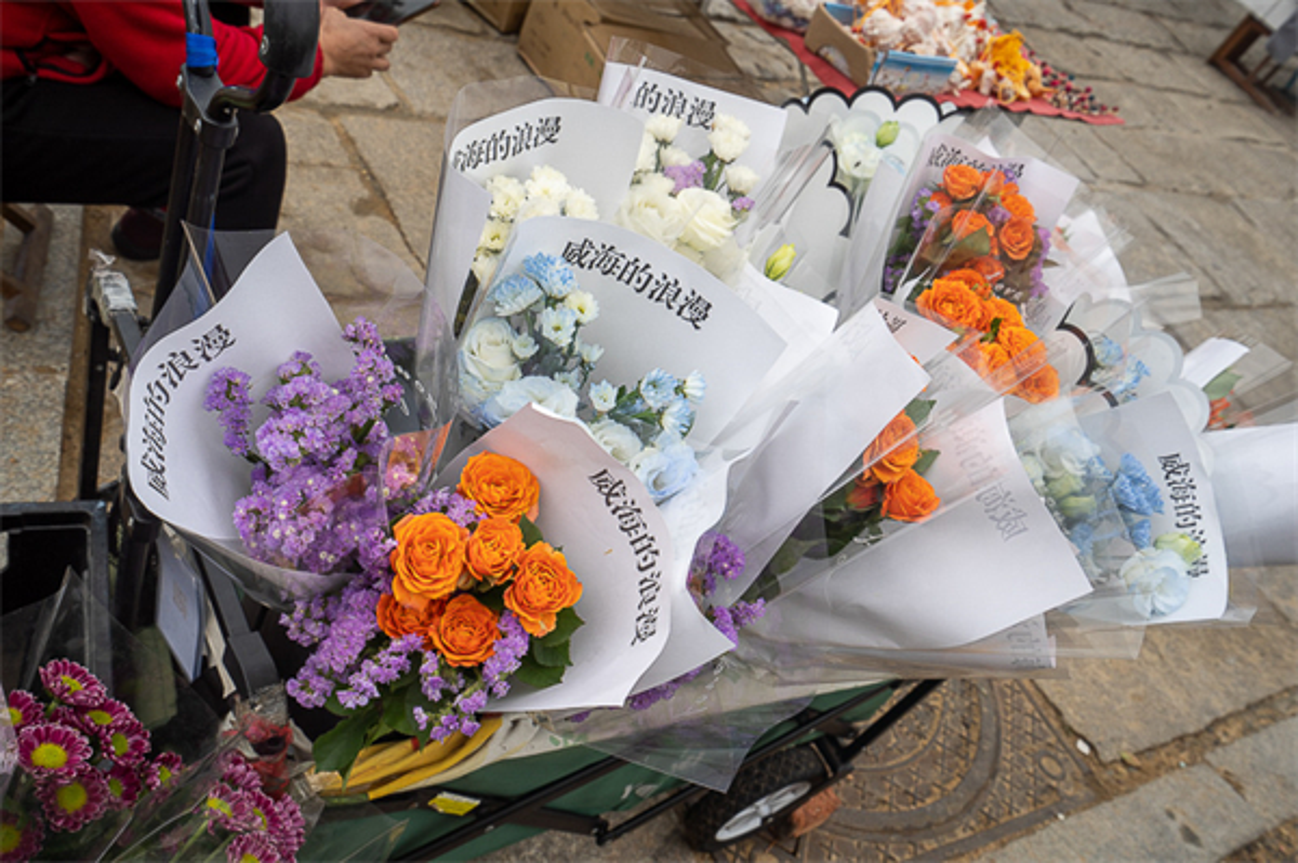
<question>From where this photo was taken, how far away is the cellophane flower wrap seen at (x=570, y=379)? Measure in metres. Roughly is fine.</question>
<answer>The distance from the camera to the cellophane flower wrap seen at (x=570, y=379) is 1.03 metres.</answer>
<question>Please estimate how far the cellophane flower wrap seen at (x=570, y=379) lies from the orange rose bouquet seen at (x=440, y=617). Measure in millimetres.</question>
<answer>The segment joining the cellophane flower wrap seen at (x=570, y=379) and the orange rose bouquet seen at (x=440, y=617) has a length of 243 millimetres.</answer>
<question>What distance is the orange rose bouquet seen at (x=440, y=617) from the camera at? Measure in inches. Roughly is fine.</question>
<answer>The orange rose bouquet seen at (x=440, y=617) lies at roughly 35 inches from the camera.</answer>
